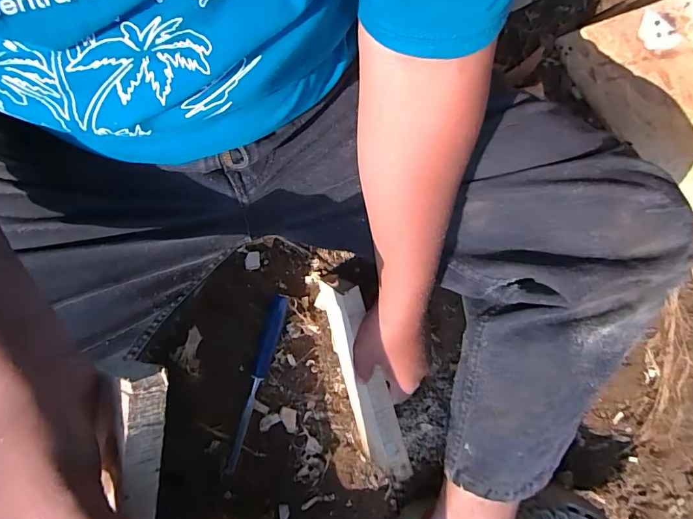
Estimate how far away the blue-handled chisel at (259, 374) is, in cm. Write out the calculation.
Edge pixels: (282, 295), (233, 472)
True size ≈ 23.1 cm
Size in pixels = √((282 - 233)² + (472 - 295)²) = 184 px
Focal length ≈ 440 px
Distance from the camera = focal length · true size / size in pixels = 440 · 23.1 / 184 = 55.2 cm
